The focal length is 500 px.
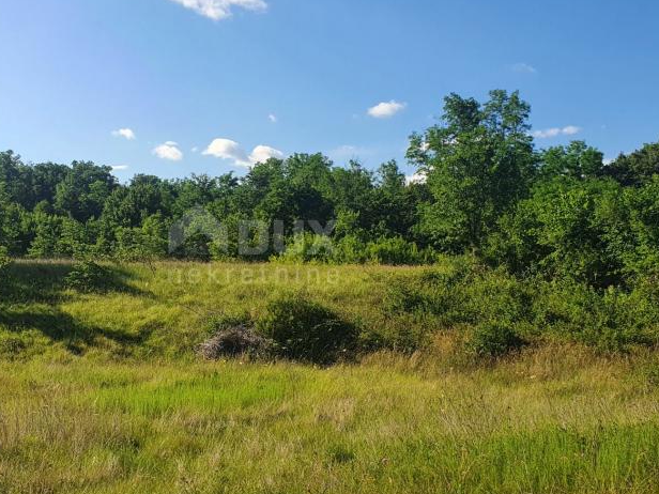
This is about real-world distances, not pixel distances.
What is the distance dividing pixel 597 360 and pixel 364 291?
291 inches

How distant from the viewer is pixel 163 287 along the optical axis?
1864cm

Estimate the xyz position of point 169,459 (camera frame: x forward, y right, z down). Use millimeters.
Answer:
(4737, -1575, 2087)

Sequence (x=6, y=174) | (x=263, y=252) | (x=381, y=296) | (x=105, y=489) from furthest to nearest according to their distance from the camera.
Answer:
1. (x=6, y=174)
2. (x=263, y=252)
3. (x=381, y=296)
4. (x=105, y=489)

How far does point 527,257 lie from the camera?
70.8ft

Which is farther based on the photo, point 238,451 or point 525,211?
point 525,211

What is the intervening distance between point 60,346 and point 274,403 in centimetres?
805

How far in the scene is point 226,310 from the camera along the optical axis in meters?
16.3

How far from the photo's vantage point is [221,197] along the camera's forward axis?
4729 centimetres

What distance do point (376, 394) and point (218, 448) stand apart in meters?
4.37

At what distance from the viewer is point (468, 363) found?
13742 mm

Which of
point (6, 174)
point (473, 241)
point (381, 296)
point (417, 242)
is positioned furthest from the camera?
point (6, 174)

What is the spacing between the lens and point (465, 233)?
26.1 metres

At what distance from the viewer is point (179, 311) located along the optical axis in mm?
15936

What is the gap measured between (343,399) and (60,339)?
9.41 m

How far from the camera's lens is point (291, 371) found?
1141 cm

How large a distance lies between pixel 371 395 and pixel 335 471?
462cm

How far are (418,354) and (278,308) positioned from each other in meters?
4.08

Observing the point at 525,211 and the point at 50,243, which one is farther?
the point at 50,243

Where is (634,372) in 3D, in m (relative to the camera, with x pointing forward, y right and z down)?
(11.82, 6.39, 2.68)

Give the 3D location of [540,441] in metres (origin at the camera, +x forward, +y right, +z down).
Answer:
(4.54, 1.74, 1.63)

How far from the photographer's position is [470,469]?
3907 millimetres

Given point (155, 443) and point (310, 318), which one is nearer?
point (155, 443)
